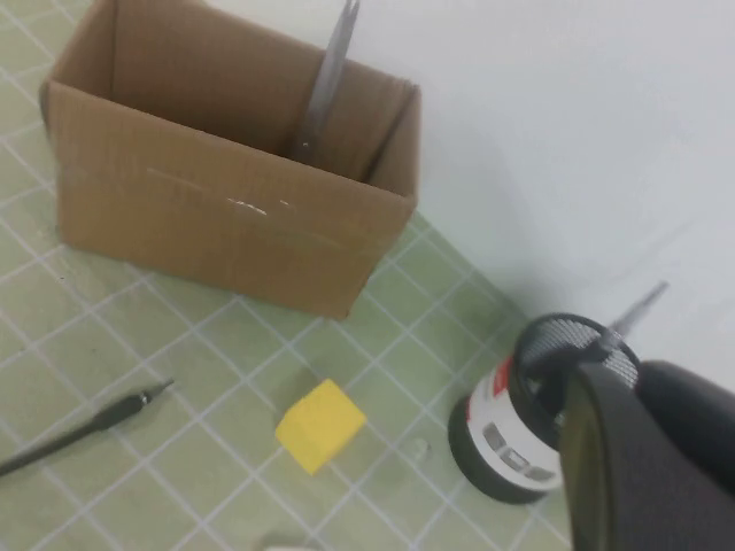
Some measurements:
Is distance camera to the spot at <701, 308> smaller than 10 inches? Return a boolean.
false
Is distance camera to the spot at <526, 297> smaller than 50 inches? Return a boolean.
true
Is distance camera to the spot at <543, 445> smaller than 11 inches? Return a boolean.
false
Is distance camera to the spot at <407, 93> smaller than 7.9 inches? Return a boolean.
false
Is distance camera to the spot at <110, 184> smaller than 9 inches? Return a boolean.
false
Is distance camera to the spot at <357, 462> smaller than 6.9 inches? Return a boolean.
false
